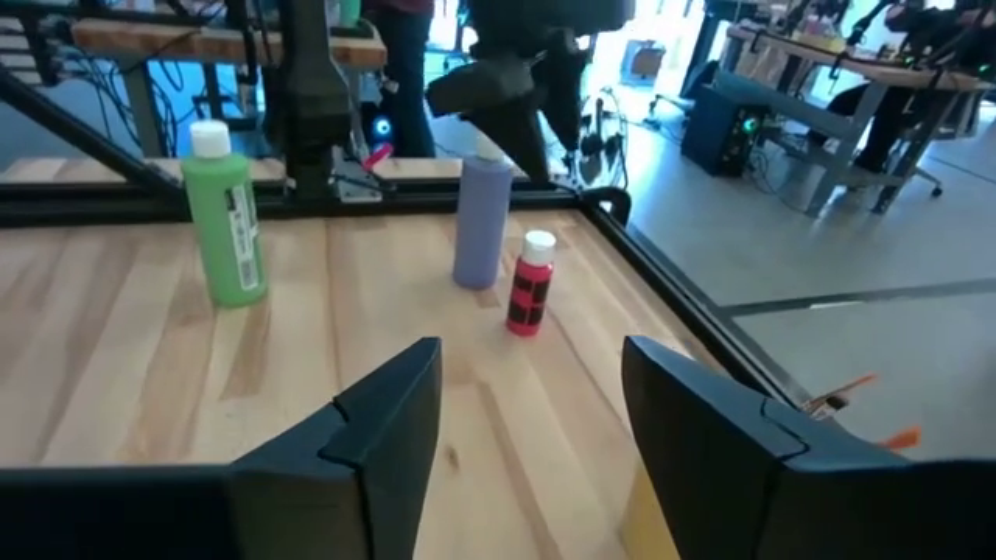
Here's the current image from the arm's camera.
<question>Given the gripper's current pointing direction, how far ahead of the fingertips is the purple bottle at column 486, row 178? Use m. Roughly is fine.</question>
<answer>about 0.38 m</answer>
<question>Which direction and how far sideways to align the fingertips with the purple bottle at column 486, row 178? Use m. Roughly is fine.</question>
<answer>0.02 m to the left</answer>
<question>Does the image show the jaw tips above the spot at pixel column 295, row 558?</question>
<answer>yes</answer>
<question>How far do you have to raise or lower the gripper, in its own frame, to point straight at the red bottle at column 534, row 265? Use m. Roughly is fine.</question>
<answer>0.09 m down</answer>
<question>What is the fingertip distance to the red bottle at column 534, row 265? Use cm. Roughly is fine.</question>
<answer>about 34 cm</answer>
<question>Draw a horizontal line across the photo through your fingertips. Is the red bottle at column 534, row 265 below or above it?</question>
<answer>above</answer>
